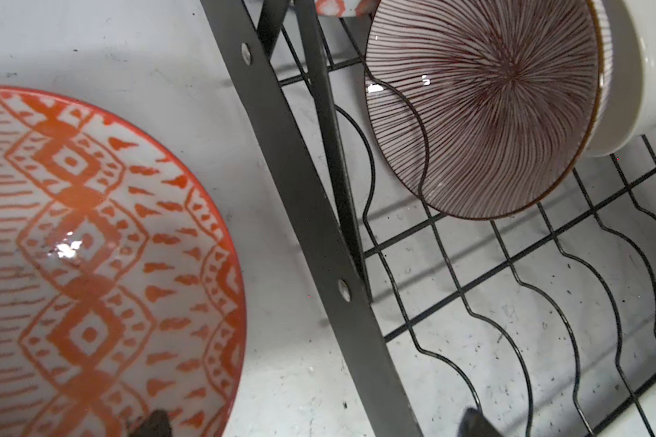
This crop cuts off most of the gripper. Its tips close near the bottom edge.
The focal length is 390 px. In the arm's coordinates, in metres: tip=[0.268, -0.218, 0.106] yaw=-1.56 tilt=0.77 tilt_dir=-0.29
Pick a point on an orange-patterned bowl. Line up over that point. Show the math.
Orange-patterned bowl: pixel (1, 289)
Spot straight below the gripper: (252, 374)
Offset right in the picture ≈ -0.091 m
Offset up in the picture ≈ 0.034 m
Picture right, in the arm's axes = (cos(yaw), sin(yaw)) = (cos(-1.56), sin(-1.56)) = (0.011, -1.000)
Picture up, in the arm's axes = (-sin(yaw), cos(yaw)) = (1.000, 0.011)
Move = offset right × picture right + offset up × picture up = -0.091 × (0.011, -1.000) + 0.034 × (1.000, 0.011) = (0.033, 0.091) m
New position = tip + move = (0.268, -0.218) + (0.033, 0.091) = (0.301, -0.127) m
Distance to move = √(0.033² + 0.091²) = 0.097 m
Already lined up (within 0.02 m)? 0.097 ≥ 0.02, so no
